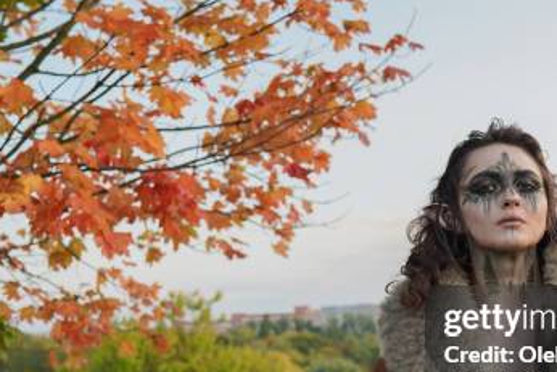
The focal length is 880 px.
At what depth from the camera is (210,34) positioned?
449 cm

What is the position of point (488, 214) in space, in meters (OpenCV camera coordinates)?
(0.62, 0.08, 2.57)

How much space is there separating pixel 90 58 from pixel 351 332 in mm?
19579

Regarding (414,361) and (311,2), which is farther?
(311,2)

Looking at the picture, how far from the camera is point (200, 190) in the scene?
12.9 ft

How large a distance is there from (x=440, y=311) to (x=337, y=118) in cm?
193

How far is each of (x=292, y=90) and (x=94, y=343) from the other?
196cm

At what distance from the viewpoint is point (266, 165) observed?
4.69 metres

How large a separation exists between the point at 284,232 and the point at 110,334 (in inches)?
48.2

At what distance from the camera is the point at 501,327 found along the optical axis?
101 inches

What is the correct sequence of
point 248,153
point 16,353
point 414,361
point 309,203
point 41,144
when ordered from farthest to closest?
1. point 16,353
2. point 309,203
3. point 248,153
4. point 41,144
5. point 414,361

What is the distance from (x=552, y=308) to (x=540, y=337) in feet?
0.33

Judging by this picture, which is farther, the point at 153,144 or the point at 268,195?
the point at 268,195

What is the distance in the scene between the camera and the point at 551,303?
257cm

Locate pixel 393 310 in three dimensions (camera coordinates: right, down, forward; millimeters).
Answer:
(341, 368, 2595)

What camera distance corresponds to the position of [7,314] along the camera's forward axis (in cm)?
530

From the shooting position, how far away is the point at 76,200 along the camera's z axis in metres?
3.22

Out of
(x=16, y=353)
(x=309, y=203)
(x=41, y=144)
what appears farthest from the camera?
(x=16, y=353)

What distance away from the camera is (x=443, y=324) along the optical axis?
8.27 ft

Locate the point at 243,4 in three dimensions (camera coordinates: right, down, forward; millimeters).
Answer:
(-171, -911, 4498)

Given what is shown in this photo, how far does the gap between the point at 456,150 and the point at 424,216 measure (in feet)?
0.78

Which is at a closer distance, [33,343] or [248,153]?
[248,153]

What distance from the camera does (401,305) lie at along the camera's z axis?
102 inches
